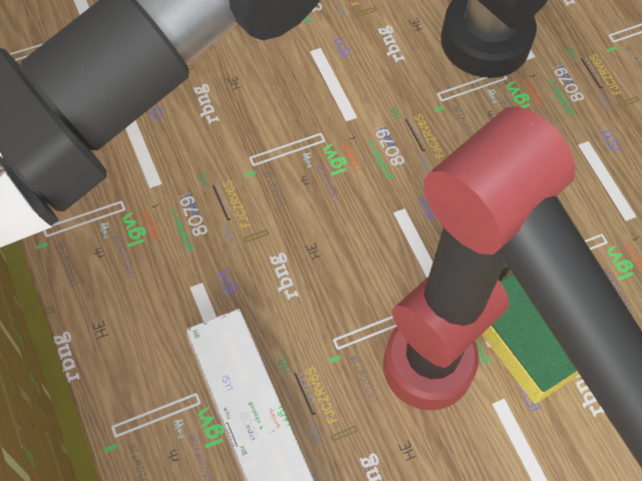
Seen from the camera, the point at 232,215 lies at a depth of 87.7 centimeters.
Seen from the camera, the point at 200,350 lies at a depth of 78.0 centimeters.
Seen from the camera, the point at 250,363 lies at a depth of 77.6 centimeters.
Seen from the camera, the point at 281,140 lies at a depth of 91.4 centimeters.
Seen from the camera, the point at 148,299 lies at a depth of 83.9 centimeters.
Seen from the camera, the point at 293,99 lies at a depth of 93.5 centimeters.
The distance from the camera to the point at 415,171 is 90.4 centimeters.
